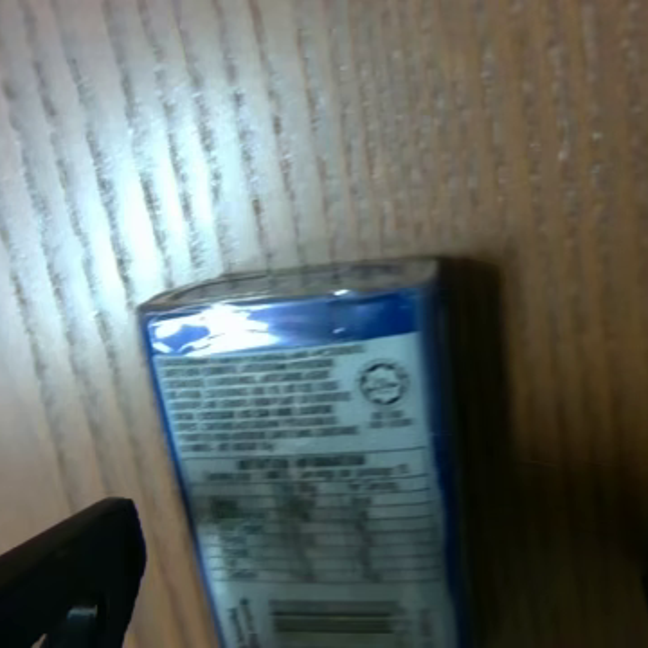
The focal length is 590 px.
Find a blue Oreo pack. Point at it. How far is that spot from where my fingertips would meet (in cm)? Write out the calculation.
Where the fingertips would meet: pixel (382, 532), depth ≈ 9.5 cm
Blue Oreo pack: pixel (294, 353), depth ≈ 7.6 cm
Forward = object depth - fingertip depth = 7.6 - 9.5 = -1.9 cm
Right of the fingertips ≈ -1.1 cm
Down from the fingertips ≈ -3.0 cm
Total distance = √(forward² + right² + down²) = √((-1.9)² + (-1.1)² + (-3.0)²) = 3.7 cm
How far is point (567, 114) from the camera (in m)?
0.082
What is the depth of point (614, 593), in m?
0.100
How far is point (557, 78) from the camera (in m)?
0.081
